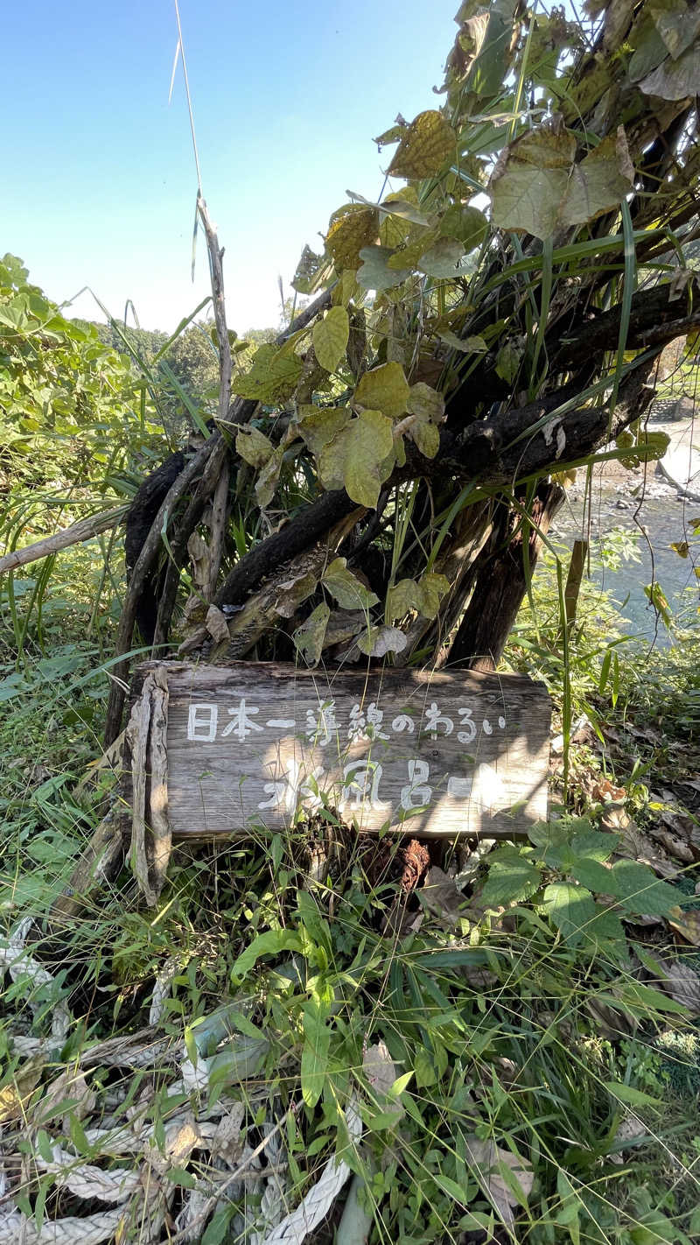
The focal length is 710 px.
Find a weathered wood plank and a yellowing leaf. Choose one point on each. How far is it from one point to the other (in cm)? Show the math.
Weathered wood plank: pixel (356, 747), depth ≈ 117.4 cm
Yellowing leaf: pixel (557, 180), depth ≈ 80.5 cm
Difference across the image ≈ 74.2 cm
Depth difference = 117.4 - 80.5 = 36.9 cm
Straight-line distance = sqrt(difference across the image^2 + depth difference^2) = sqrt(74.2^2 + 36.9^2) = 82.9 cm
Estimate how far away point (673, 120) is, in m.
0.941
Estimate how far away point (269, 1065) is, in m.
0.944
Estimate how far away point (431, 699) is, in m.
1.193
